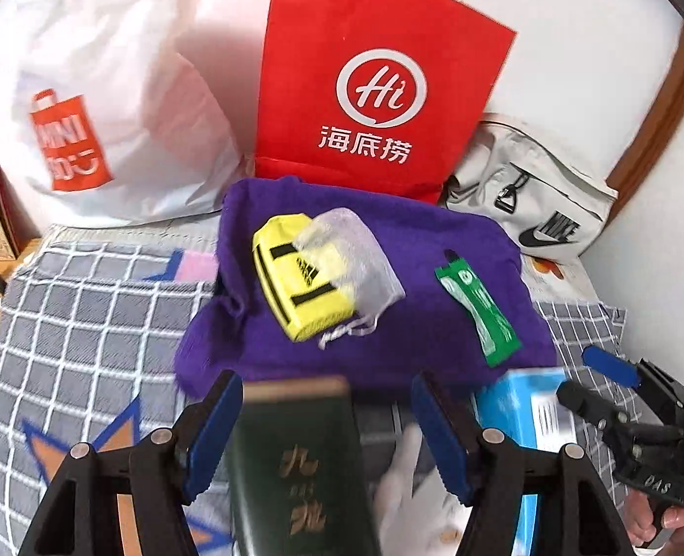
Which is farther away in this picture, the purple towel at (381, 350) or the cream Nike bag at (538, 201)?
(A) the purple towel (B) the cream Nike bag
B

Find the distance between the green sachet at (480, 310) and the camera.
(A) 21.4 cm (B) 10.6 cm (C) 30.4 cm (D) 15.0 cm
C

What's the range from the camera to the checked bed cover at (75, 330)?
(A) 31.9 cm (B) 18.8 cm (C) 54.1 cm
B

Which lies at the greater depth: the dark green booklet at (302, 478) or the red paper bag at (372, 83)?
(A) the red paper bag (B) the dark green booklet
A

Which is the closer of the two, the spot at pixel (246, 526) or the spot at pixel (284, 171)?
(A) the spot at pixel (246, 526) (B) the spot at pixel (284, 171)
A

